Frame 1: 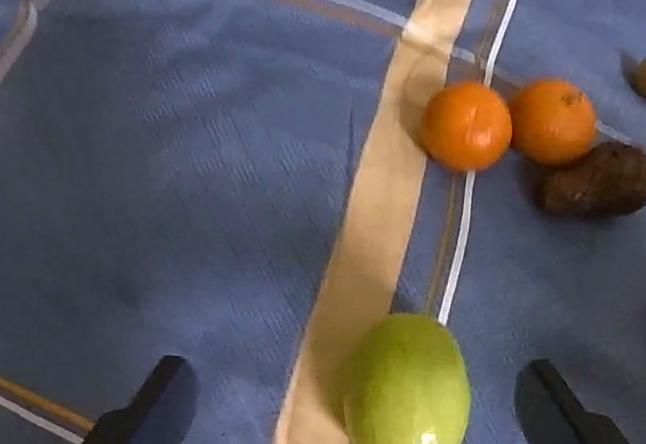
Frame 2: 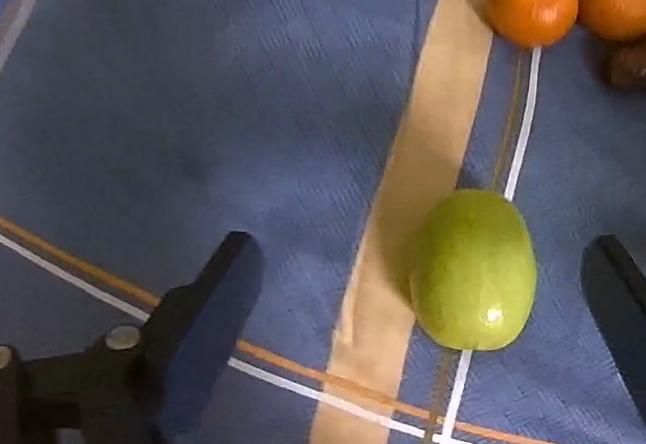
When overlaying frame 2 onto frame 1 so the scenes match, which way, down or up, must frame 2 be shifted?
down

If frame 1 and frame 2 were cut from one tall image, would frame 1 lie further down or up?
up

